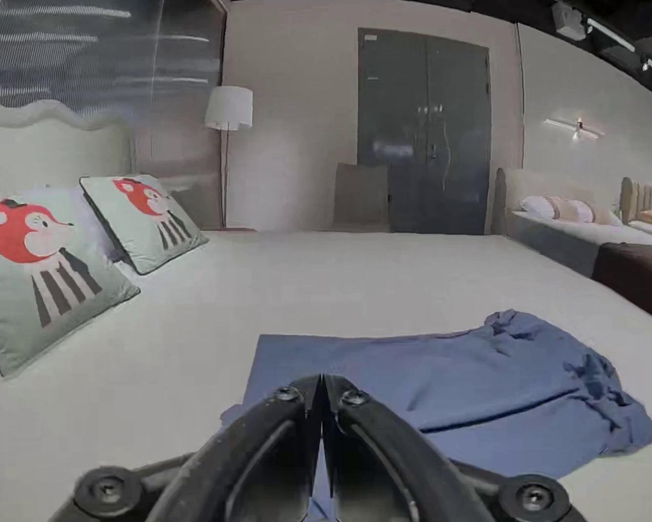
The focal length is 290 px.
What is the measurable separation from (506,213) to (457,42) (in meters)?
1.908

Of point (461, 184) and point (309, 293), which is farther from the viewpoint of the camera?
point (461, 184)

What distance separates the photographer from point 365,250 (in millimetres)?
1052

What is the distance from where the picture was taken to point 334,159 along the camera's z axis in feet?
8.856

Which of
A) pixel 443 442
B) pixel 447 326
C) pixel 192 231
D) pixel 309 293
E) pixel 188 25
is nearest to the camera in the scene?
pixel 443 442

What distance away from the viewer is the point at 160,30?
1329 millimetres

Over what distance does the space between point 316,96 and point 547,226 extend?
7.929ft

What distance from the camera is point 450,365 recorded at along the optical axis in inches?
16.00

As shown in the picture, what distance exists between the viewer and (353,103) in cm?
255.1

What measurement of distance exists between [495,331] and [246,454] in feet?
1.716

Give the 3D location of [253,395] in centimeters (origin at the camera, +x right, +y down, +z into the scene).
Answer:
(-9.7, 18.1, 35.8)

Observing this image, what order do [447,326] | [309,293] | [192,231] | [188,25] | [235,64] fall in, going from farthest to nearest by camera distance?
[235,64] → [188,25] → [192,231] → [309,293] → [447,326]

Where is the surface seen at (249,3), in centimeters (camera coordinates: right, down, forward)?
(-81.6, -271.0, 220.2)

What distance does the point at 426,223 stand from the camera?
290.9cm

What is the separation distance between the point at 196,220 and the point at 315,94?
1619mm

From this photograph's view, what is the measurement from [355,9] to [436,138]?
1.619 meters

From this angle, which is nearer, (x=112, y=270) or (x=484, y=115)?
(x=112, y=270)

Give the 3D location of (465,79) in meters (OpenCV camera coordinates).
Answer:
(1.456, -1.898, 2.432)

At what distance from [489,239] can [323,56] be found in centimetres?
236.7

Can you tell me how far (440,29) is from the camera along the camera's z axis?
227.0 centimetres

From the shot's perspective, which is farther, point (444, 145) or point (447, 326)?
point (444, 145)

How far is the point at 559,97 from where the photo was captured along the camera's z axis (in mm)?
2362

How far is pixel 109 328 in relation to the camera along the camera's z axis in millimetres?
483
